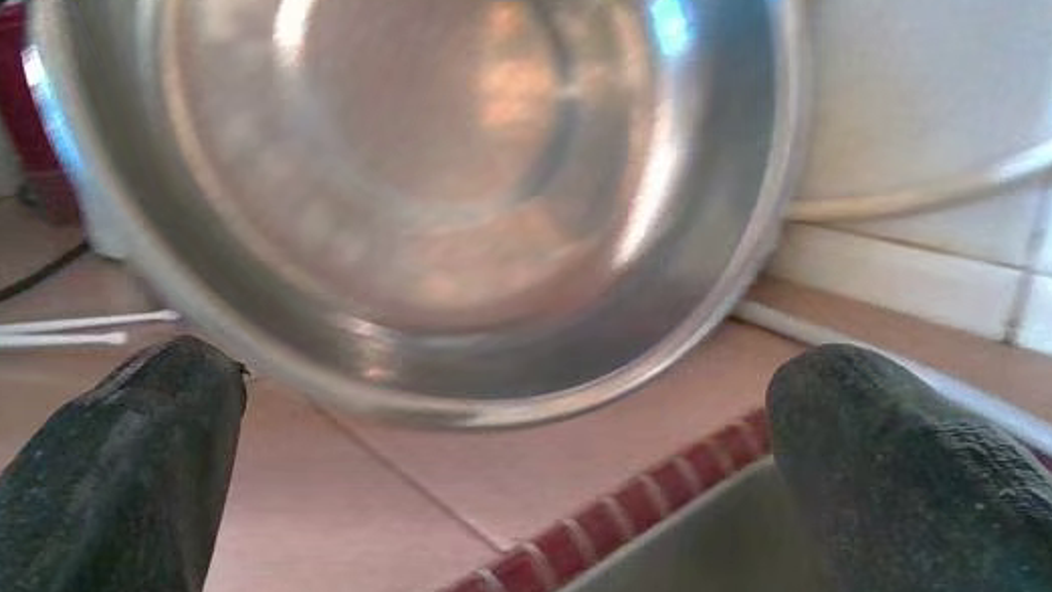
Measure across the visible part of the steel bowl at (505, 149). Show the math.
Actual span ≈ 15.7 cm
Opposite edges: (59, 149), (796, 149)
Span in pixels = 796 − 59 = 737 px
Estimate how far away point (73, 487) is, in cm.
6.5
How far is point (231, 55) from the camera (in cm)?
17.7
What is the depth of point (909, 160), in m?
0.387
